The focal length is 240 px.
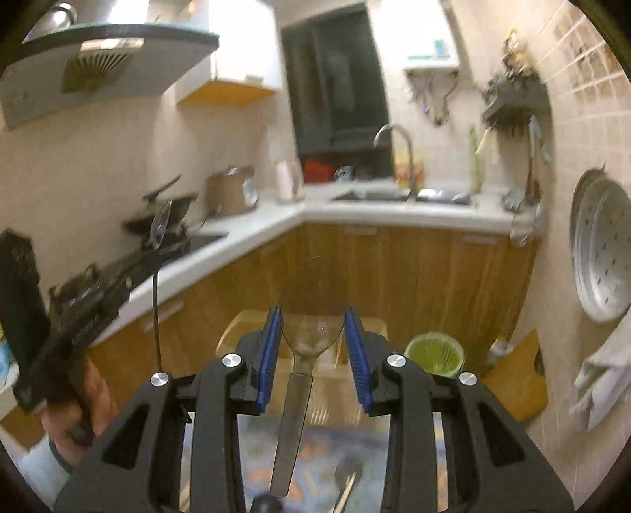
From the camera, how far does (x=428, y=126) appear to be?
115.7 centimetres

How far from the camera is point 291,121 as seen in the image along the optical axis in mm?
1564

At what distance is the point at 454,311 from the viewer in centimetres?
94.6

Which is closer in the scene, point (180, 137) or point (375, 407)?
point (375, 407)

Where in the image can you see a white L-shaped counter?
(276, 215)

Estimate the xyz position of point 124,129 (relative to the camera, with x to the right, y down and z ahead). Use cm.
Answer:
(-91.1, -61.1, 76.8)

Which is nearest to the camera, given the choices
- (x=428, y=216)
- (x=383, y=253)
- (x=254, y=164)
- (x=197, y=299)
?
(x=197, y=299)

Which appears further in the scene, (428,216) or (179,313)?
(428,216)

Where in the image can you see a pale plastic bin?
(244,327)

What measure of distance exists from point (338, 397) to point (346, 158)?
61.73 inches

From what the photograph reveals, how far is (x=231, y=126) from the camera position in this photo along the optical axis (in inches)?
52.96

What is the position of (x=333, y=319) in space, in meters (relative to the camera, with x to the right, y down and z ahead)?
(0.009, 0.032, 0.121)

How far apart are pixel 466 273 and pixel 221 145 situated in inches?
58.76

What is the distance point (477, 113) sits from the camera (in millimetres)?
958

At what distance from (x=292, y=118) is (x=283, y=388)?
177.3 centimetres

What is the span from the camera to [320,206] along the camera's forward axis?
3.730 ft

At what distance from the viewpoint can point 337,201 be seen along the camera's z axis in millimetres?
1196

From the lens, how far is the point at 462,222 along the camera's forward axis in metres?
0.782

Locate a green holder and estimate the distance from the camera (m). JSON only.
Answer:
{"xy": [434, 353], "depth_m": 1.003}

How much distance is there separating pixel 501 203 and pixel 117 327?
148.8cm
